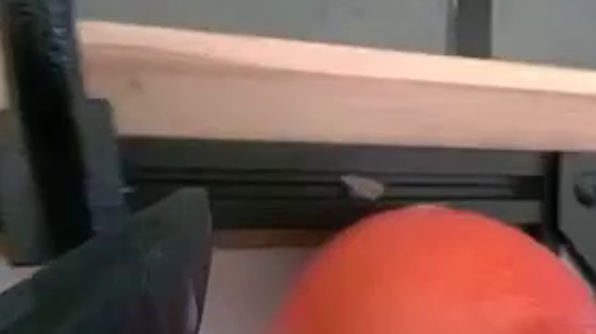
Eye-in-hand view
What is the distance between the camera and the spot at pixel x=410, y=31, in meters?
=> 1.088 meters from the camera.
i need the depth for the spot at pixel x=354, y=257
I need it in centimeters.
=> Roughly 12.8 centimeters from the viewpoint.
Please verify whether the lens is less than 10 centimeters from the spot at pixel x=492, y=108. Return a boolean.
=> false
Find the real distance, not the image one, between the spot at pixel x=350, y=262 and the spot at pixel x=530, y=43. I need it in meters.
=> approx 1.121 meters
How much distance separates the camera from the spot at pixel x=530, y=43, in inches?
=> It's 45.4 inches away.
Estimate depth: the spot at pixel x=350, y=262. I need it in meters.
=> It's roughly 0.128 meters from the lens.
